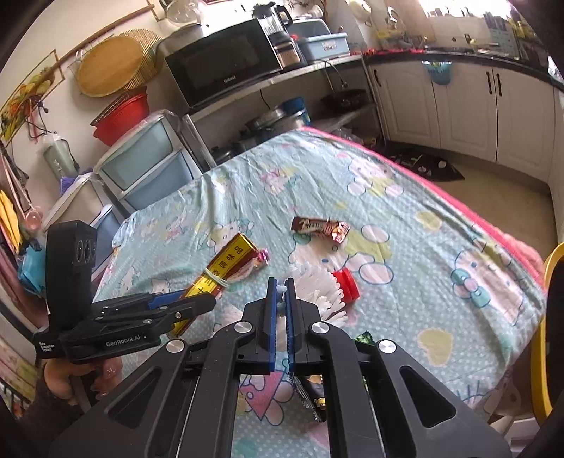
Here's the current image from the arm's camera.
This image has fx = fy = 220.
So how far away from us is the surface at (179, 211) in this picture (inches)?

21.6in.

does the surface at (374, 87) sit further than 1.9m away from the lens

No.

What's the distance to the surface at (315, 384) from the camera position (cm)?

13.3cm.

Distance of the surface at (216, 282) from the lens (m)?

0.191m.

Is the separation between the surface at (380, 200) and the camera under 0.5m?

Yes.

